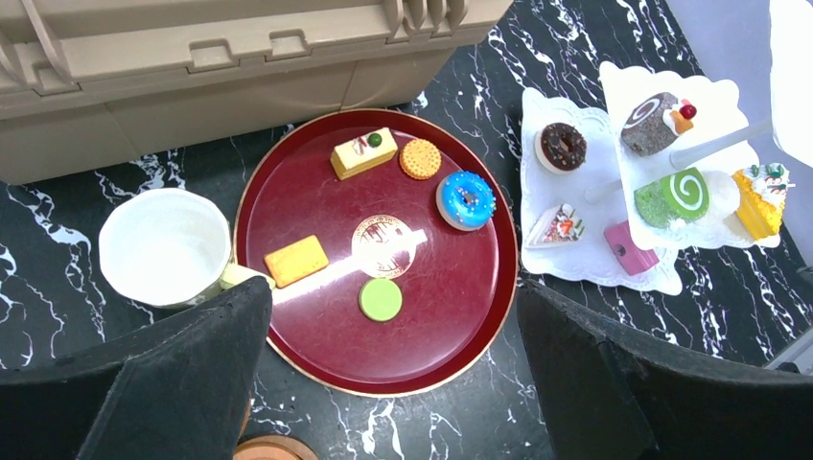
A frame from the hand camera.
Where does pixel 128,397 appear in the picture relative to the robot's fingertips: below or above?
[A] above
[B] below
B
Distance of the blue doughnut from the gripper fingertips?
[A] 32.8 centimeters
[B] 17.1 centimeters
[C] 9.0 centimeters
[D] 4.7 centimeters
A
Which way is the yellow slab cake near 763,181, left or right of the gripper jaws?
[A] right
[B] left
A
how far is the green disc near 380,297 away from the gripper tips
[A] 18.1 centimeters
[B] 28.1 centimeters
B
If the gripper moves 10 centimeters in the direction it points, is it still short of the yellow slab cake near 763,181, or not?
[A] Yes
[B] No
A
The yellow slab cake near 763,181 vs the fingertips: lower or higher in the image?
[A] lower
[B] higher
B
